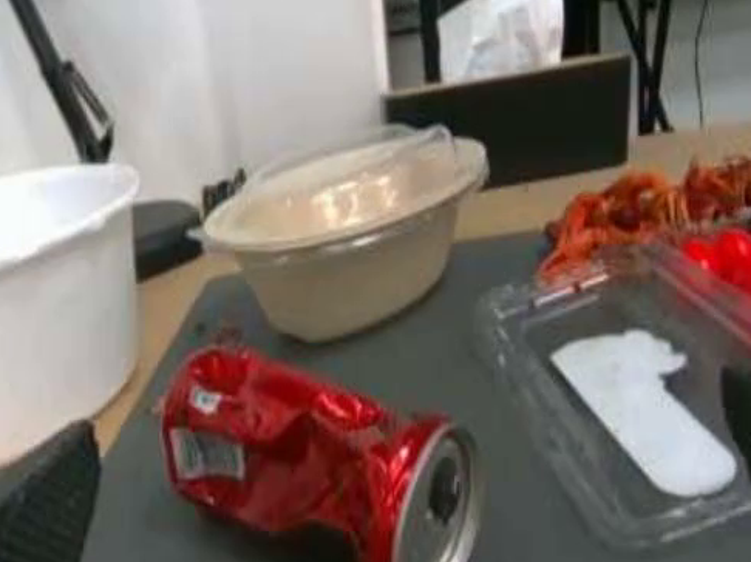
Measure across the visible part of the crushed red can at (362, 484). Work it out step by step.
True size ≈ 13.4 cm
Edge pixels: (170, 380), (475, 546)
Size in the image = sqrt((475 - 170)^2 + (546 - 380)^2) = 347 px
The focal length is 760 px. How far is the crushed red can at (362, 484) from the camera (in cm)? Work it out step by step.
Distance from the camera = focal length * true size / size in the image = 760 * 13.4 / 347 = 29.3 cm
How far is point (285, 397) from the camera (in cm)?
30.9
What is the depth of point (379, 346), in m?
0.45
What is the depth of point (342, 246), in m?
0.41
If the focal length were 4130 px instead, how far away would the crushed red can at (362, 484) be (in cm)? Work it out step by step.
Distance from the camera = focal length * true size / size in the image = 4130 * 13.4 / 347 = 159.5 cm
